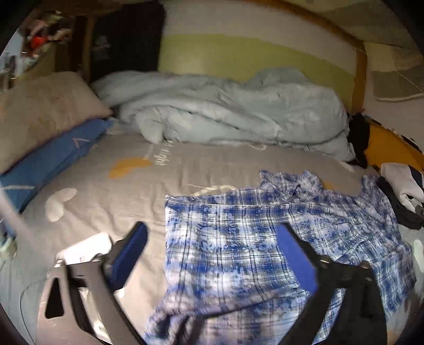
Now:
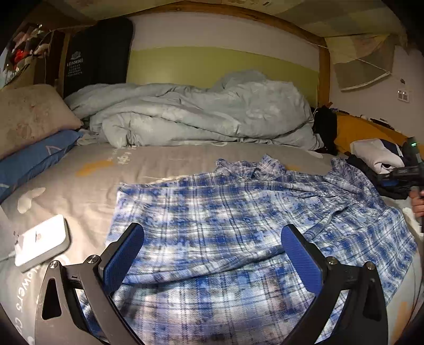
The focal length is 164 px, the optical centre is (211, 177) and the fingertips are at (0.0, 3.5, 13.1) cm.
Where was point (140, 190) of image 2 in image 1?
[190, 207]
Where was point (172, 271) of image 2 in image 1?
[235, 301]
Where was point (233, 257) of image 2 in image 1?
[282, 288]
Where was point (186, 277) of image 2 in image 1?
[246, 306]
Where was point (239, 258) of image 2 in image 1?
[286, 288]
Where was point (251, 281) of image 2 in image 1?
[291, 306]
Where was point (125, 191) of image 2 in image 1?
[173, 207]
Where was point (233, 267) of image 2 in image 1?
[280, 296]
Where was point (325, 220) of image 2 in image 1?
[351, 251]
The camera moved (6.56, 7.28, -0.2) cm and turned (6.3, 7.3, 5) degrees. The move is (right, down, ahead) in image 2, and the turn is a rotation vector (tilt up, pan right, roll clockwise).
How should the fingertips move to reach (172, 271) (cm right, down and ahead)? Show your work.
Match in image 1: (235, 301)
Lens distortion: too large to triangulate
Depth by eye ≈ 14.9 cm
Right of the camera ≈ -4.1 cm
Down from the camera ≈ 9.9 cm
Offset = (right, down, depth) - fingertips = (-4.1, 9.9, 14.9) - (0.0, 3.5, 13.1) = (-4.1, 6.4, 1.8) cm
If I closed now, would that point be between the fingertips? no
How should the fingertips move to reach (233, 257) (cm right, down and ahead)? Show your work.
Match in image 1: (282, 288)
Lens distortion: too large to triangulate
Depth by eye ≈ 17.4 cm
Right of the camera ≈ 2.6 cm
Down from the camera ≈ 9.4 cm
Offset = (right, down, depth) - fingertips = (2.6, 9.4, 17.4) - (0.0, 3.5, 13.1) = (2.6, 5.9, 4.3) cm
If I closed now, would that point be between the fingertips? no
